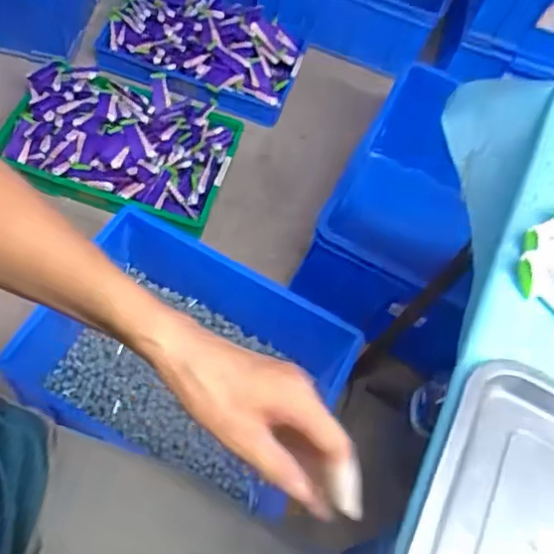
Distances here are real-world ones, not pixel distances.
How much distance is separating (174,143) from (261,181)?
276mm

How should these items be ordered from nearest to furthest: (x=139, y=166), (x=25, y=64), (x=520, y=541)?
(x=520, y=541), (x=139, y=166), (x=25, y=64)

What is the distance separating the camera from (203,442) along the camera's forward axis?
1.111m

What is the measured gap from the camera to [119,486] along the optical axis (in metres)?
0.541

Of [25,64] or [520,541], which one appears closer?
[520,541]

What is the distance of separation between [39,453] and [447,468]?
1.062ft

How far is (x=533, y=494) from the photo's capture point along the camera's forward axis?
0.466 metres

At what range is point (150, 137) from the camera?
4.299 feet

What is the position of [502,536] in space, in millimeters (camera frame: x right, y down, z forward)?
(156, 186, 445)

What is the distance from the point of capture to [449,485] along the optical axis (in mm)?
451

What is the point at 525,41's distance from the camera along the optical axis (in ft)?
5.206

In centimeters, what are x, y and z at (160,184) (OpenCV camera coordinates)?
(-27.7, -21.3, 130.7)

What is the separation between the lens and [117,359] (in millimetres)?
1142

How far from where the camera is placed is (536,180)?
617 millimetres

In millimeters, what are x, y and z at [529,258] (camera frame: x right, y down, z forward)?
(212, -16, 544)

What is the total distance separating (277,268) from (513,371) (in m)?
0.952

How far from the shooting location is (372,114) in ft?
5.163

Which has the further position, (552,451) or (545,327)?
(545,327)

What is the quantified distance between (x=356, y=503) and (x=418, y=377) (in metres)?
0.902

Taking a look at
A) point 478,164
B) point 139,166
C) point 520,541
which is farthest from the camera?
point 139,166

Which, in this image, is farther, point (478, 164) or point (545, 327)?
point (478, 164)

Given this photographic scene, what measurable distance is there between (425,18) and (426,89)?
337mm

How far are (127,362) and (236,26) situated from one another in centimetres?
96.5
